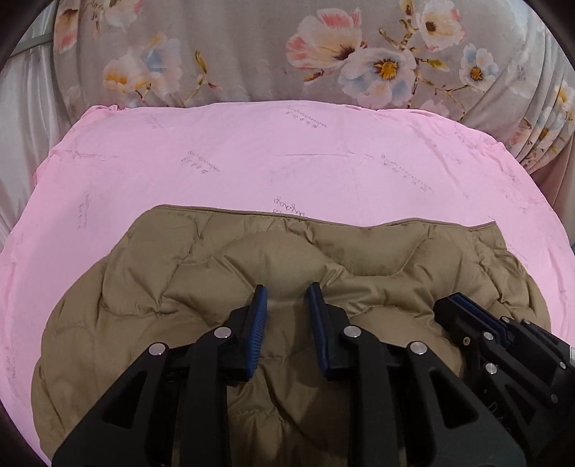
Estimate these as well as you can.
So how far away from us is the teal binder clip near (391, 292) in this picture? teal binder clip not found
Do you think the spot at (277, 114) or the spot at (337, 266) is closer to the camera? the spot at (337, 266)
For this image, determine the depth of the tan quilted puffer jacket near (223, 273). 0.119 metres
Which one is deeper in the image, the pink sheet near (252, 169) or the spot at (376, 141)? the spot at (376, 141)
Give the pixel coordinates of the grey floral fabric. (288, 54)
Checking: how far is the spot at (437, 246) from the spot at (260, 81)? 0.538 metres
